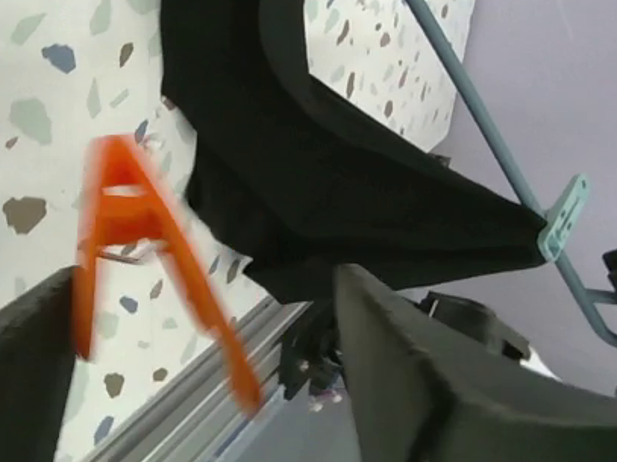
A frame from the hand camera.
### Robot, how far forward along the gripper's pointing direction is the black underwear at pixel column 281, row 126 from your fingertips in cm?
Approx. 11.6cm.

### Is the pointing axis of your fingers within 3cm of the black underwear? True or false?
false

